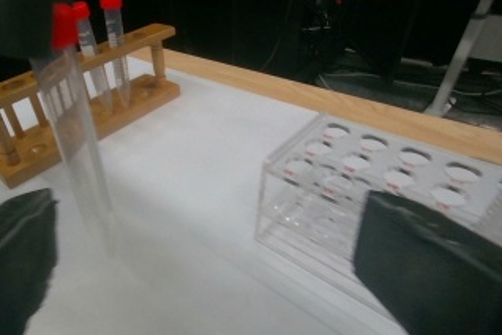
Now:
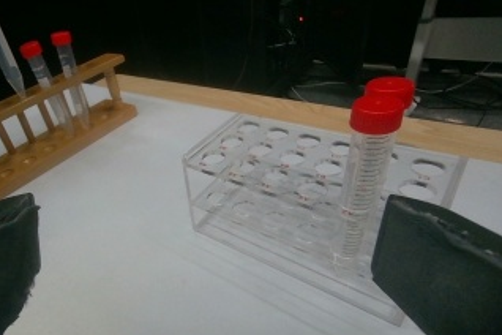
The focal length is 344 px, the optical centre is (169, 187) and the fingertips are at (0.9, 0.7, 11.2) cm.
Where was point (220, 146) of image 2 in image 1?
[305, 151]
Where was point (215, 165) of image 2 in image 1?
[303, 174]
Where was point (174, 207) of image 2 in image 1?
[230, 210]
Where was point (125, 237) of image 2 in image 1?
[175, 239]
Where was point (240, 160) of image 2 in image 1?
[331, 171]
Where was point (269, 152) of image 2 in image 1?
[365, 165]
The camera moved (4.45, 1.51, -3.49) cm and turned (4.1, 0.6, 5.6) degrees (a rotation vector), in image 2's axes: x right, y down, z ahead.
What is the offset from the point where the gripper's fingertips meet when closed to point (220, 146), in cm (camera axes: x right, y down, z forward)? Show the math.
Match in image 1: (305, 151)
Lens distortion: small
With the camera's turn undone = (305, 151) rotated by (-4.1, -0.6, -5.6) degrees = (297, 163)
Shift in x = 297 - 220 = 77 px
Pixels from centre = 297 - 169 = 128 px
Depth = (focal length * move right - pixels from centre * move ahead) / shift = (344 * 4.45 - 128 * (-3.49)) / 77 = (1530.8 - (-446.72)) / 77 = 1977.52 / 77 = 25.7 cm
Right of the camera = (x - centre x) * depth / focal length = (220 - 169) * 25.7 / 344 = 3.8 cm
Down from the camera = (y - centre y) * depth / focal length = (146 - 187) * 25.7 / 344 = -3.1 cm
From the fingertips = (right, down, depth) - fingertips = (3.8, -3.1, 25.7) - (0.9, 0.7, 11.2) = (2.9, -3.8, 14.5) cm
Between the fingers? no
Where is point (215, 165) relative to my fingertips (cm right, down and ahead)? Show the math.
Match in image 1: (303, 174)
Lens distortion: small
With the camera's turn undone = (303, 174) rotated by (-4.1, -0.6, -5.6) degrees = (298, 186)
Shift in x = 298 - 215 = 83 px
Pixels from centre = 298 - 169 = 129 px
Depth = (focal length * move right - pixels from centre * move ahead) / shift = (344 * 4.45 - 129 * (-3.49)) / 83 = (1530.8 - (-450.21)) / 83 = 1981.01 / 83 = 23.9 cm
Right of the camera = (x - centre x) * depth / focal length = (215 - 169) * 23.9 / 344 = 3.2 cm
Down from the camera = (y - centre y) * depth / focal length = (165 - 187) * 23.9 / 344 = -1.5 cm
From the fingertips = (right, down, depth) - fingertips = (3.2, -1.5, 23.9) - (0.9, 0.7, 11.2) = (2.3, -2.2, 12.7) cm
Between the fingers? no
